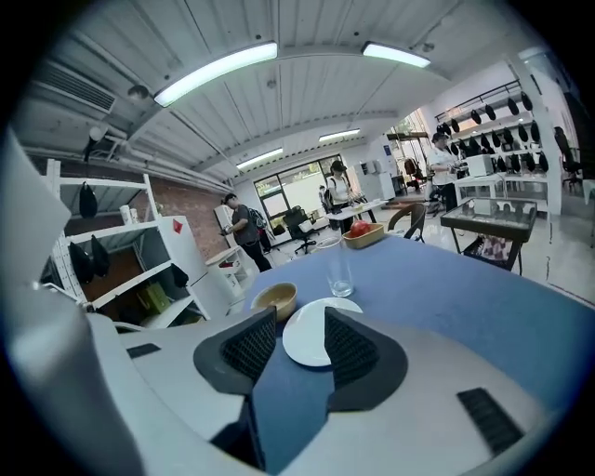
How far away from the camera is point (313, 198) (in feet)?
16.003

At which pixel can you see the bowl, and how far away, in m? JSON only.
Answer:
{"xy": [276, 298], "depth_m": 0.377}

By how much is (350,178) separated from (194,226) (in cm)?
512.8

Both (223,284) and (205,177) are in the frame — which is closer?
(223,284)

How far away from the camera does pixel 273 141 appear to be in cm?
292.4

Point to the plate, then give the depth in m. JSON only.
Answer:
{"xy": [304, 338], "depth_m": 0.224}

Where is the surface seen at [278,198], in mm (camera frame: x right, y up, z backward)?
(-743, 1387, -4734)

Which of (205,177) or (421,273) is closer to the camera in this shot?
(421,273)

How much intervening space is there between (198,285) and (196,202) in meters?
2.386

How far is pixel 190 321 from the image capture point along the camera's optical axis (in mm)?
1242

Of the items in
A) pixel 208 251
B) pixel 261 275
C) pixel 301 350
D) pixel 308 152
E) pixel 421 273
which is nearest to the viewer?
pixel 301 350

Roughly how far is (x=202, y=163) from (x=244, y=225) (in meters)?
2.229

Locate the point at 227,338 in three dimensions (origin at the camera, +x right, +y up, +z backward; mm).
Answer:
(-41, -56, -63)

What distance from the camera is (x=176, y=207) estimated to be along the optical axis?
216.3cm

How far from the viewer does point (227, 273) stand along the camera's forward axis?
220.6cm

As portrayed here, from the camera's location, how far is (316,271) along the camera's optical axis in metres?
0.482

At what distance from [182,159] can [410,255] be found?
3798 mm

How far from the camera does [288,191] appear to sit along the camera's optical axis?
186.79 inches

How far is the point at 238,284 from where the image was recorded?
2.534 meters
